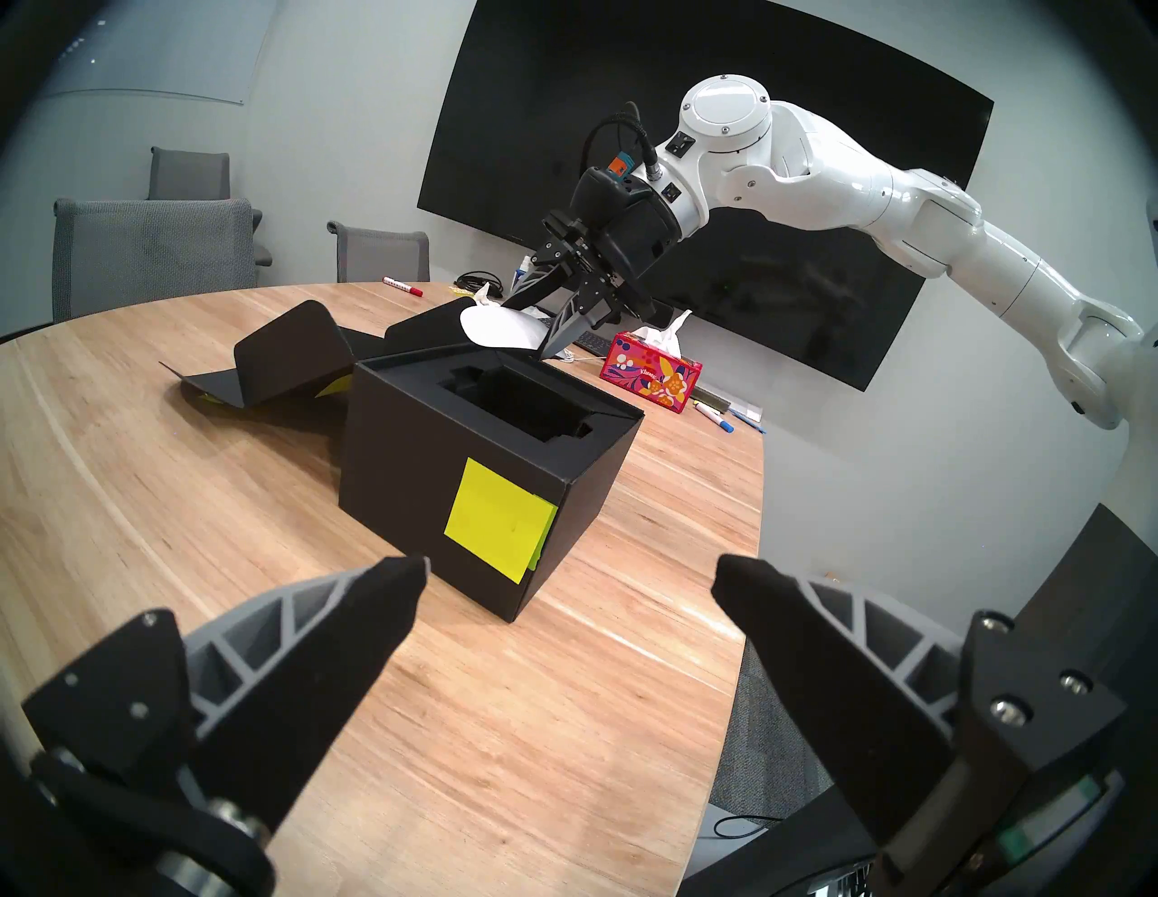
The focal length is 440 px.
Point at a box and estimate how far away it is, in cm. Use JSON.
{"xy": [665, 378], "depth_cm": 107.8}
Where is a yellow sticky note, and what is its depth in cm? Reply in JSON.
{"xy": [500, 521], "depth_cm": 35.3}
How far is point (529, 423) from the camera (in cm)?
50.8
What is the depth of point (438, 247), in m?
1.699
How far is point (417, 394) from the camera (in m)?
0.347
